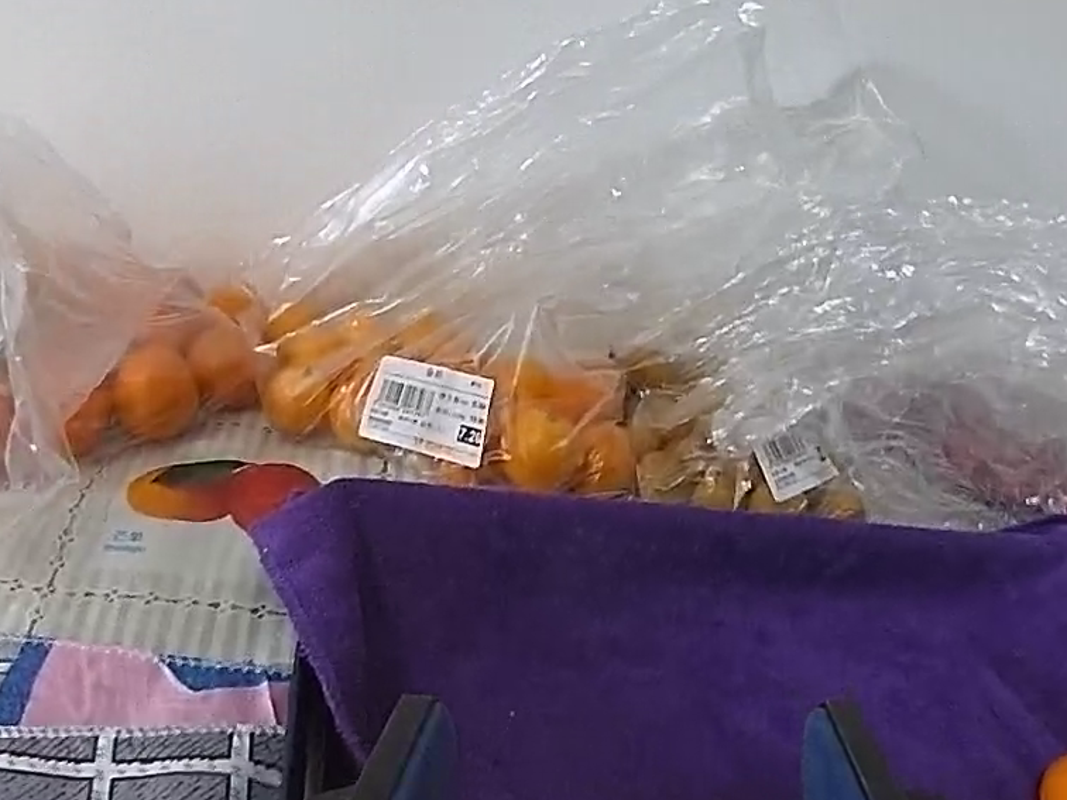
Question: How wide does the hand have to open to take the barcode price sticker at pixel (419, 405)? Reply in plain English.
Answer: Measured across, the barcode price sticker at pixel (419, 405) comes to 36 millimetres.

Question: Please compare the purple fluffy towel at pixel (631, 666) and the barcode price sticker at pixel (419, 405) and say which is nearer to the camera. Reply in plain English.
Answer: Of the purple fluffy towel at pixel (631, 666) and the barcode price sticker at pixel (419, 405), the lower depth value goes to the purple fluffy towel.

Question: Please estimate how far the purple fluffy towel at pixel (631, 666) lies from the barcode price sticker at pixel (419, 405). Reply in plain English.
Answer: The distance from the purple fluffy towel at pixel (631, 666) to the barcode price sticker at pixel (419, 405) is 142 millimetres.

